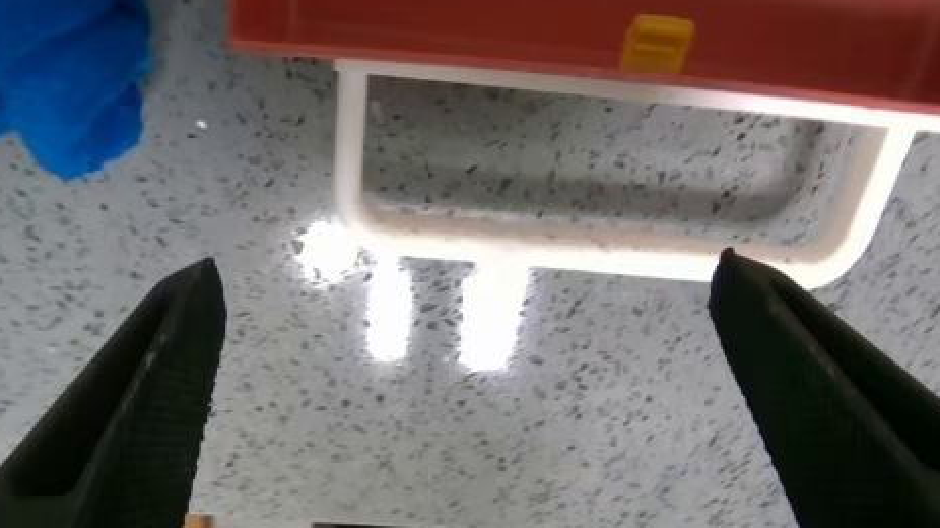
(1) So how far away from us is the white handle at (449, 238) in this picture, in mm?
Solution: Somewhere near 179 mm.
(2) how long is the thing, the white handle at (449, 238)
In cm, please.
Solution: It's about 14.8 cm long.
